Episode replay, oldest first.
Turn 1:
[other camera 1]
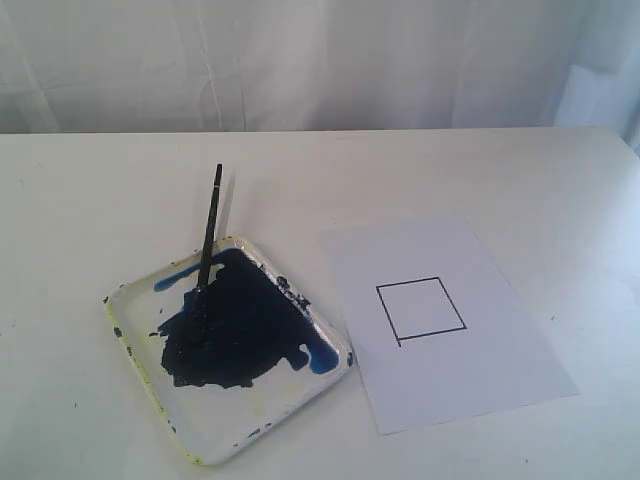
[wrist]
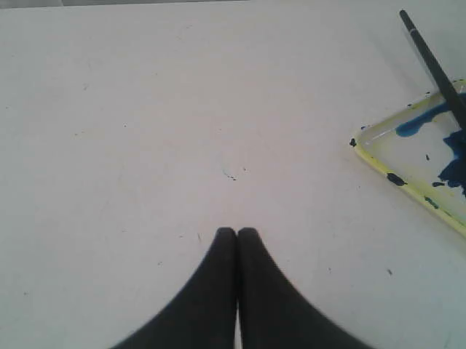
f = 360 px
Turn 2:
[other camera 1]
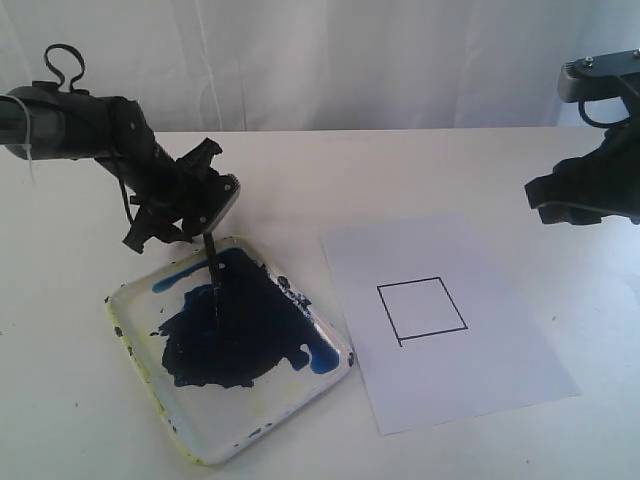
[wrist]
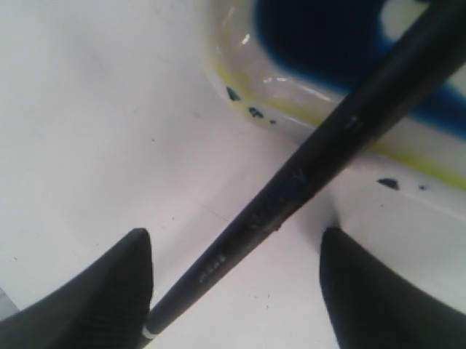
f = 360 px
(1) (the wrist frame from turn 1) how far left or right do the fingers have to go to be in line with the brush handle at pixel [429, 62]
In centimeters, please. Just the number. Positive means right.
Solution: 22.5
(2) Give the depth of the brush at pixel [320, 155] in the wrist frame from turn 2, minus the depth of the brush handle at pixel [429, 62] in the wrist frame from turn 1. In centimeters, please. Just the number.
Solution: -32.6
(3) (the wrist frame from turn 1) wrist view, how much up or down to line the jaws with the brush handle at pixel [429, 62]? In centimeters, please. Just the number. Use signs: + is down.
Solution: -3.0
